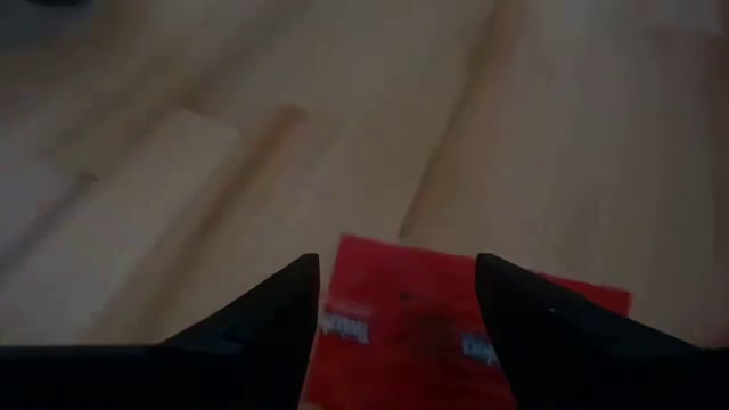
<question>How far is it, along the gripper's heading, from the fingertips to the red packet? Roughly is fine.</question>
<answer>roughly 1 centimeter</answer>
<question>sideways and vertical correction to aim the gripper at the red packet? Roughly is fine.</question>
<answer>0 centimeters right, then 4 centimeters down</answer>
